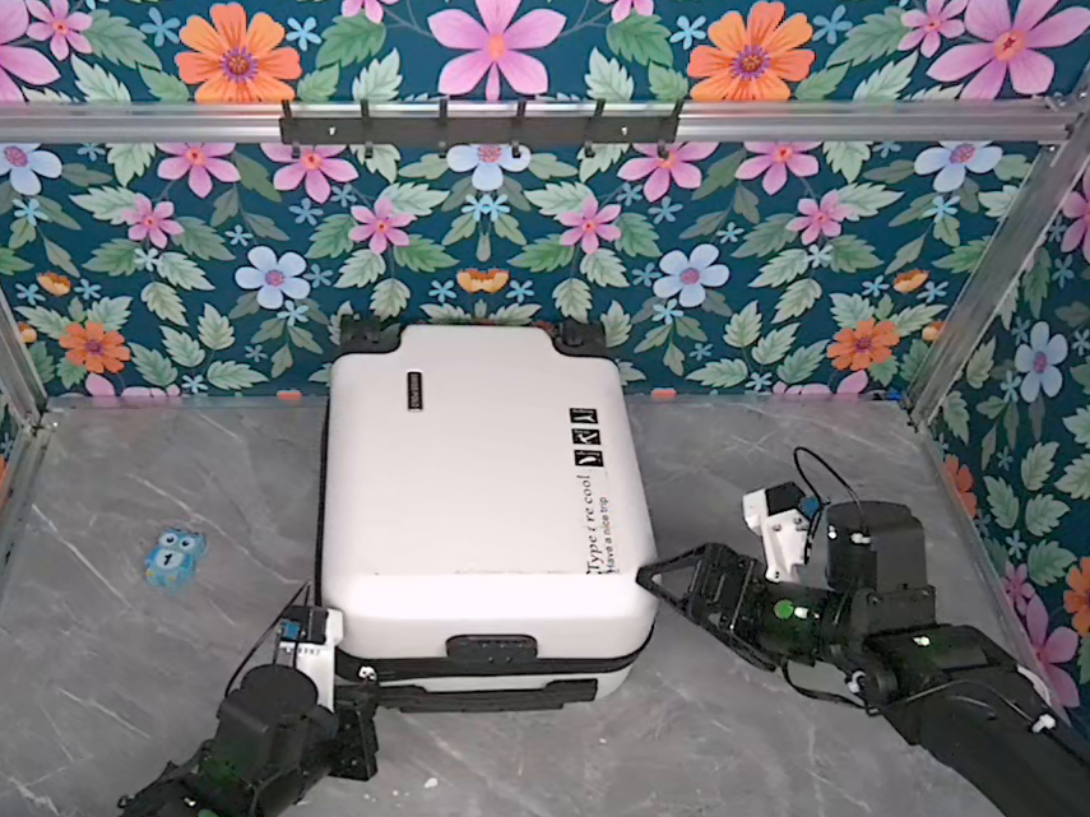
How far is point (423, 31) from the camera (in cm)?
88.7
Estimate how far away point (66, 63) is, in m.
0.911
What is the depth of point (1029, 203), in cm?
100.7
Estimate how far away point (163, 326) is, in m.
1.170
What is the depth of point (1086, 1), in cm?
87.3
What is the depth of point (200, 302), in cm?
113.6
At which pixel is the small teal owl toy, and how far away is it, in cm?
(174, 557), 105.0 cm
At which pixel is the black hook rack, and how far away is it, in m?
(363, 129), 0.929 m
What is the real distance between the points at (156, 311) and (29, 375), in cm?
20.9
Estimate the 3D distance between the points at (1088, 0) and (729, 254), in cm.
38.9
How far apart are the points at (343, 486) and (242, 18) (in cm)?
44.8
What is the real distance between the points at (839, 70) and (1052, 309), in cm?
36.6
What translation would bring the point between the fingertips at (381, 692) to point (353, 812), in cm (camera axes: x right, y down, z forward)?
-2.8, 11.9, 2.4
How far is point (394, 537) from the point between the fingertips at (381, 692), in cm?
14.8
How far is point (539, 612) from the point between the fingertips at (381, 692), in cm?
16.9
